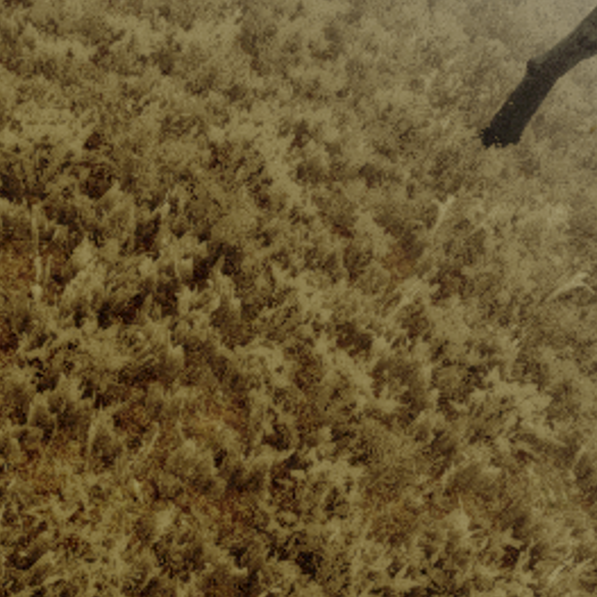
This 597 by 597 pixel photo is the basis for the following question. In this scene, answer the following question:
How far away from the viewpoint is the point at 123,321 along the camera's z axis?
15.6 ft

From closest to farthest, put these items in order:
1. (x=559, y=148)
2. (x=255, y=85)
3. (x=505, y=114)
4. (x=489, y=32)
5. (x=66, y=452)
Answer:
(x=66, y=452)
(x=255, y=85)
(x=505, y=114)
(x=559, y=148)
(x=489, y=32)

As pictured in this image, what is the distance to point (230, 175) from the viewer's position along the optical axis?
18.9ft

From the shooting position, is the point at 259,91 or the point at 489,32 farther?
the point at 489,32

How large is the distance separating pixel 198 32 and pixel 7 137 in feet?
8.19

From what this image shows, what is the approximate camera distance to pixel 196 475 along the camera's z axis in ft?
13.8

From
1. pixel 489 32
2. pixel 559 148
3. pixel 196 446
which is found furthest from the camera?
pixel 489 32

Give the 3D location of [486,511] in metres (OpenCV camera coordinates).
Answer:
(1.22, 1.34, 5.02)

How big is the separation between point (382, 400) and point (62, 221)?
246cm

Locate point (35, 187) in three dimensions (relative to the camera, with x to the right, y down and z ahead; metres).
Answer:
(-1.84, -0.80, 4.95)

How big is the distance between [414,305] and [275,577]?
2413 mm

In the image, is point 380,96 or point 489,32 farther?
point 489,32

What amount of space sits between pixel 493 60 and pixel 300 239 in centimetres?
533

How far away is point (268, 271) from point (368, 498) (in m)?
1.78

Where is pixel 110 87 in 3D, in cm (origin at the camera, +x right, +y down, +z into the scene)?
(-147, -166, 544)

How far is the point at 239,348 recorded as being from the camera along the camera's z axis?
4.56 metres

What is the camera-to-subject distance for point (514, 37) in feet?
31.9

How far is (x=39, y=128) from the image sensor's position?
4439 millimetres

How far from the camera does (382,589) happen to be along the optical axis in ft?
13.8

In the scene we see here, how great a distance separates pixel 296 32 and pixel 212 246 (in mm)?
3416

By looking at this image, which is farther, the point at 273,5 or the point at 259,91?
the point at 273,5

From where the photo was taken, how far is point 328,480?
4306mm

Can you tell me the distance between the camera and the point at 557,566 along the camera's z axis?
15.2ft
